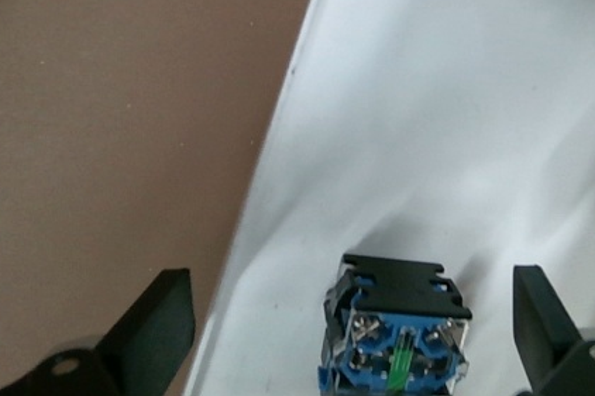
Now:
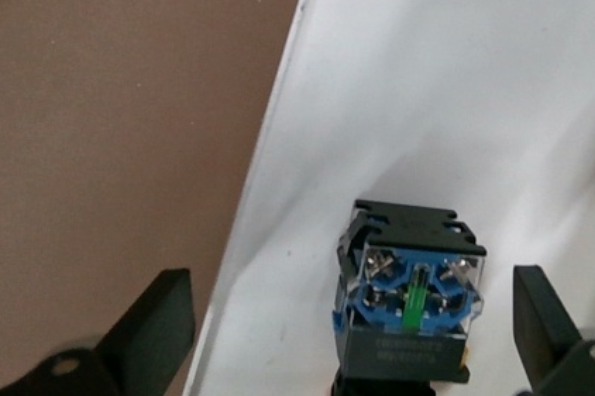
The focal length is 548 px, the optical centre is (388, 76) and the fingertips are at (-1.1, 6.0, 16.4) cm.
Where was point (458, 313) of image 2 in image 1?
[444, 375]
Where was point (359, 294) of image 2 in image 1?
[345, 358]
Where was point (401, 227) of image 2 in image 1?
[387, 288]
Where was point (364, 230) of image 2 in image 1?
[351, 291]
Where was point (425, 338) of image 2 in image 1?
out of view
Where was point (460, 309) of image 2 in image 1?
[445, 371]
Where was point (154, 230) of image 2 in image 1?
[141, 250]
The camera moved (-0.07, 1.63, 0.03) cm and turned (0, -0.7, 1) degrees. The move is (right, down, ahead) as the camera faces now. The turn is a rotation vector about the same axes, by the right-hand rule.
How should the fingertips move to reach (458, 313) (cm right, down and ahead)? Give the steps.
Match in image 1: (444, 375)
Lens distortion: small
Without the rotation = (444, 375) rotated by (0, 0.7, -1) degrees = (456, 374)
Parallax in y = 374 − 313 = 61 px
Pixels from centre = 374 − 76 = 298 px
Depth = (focal length × move down − pixels from centre × move ahead) / parallax = (548 × 1.63 − 298 × 0.03) / 61 = (893.24 − 8.94) / 61 = 884.3 / 61 = 14.5 cm
Right of the camera = (x − centre x) × depth / focal length = (458 − 388) × 14.5 / 548 = 1.9 cm
Down from the camera = (y − centre y) × depth / focal length = (313 − 76) × 14.5 / 548 = 6.3 cm
Offset = (right, down, depth) − fingertips = (1.9, 6.3, 14.5) − (-1.1, 6.0, 16.4) = (3.0, 0.3, -1.9) cm
Would the fingertips close on that exact spot? maybe
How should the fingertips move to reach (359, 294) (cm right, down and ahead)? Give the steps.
Match in image 1: (345, 358)
Lens distortion: small
Without the rotation = (345, 358) rotated by (0, 0.7, -1) degrees = (357, 358)
Parallax in y = 358 − 294 = 64 px
Pixels from centre = 358 − 76 = 282 px
Depth = (focal length × move down − pixels from centre × move ahead) / parallax = (548 × 1.63 − 282 × 0.03) / 64 = (893.24 − 8.46) / 64 = 884.78 / 64 = 13.8 cm
Right of the camera = (x − centre x) × depth / focal length = (359 − 388) × 13.8 / 548 = -0.7 cm
Down from the camera = (y − centre y) × depth / focal length = (294 − 76) × 13.8 / 548 = 5.5 cm
Offset = (right, down, depth) − fingertips = (-0.7, 5.5, 13.8) − (-1.1, 6.0, 16.4) = (0.4, -0.5, -2.6) cm
Would the fingertips close on that exact spot? maybe
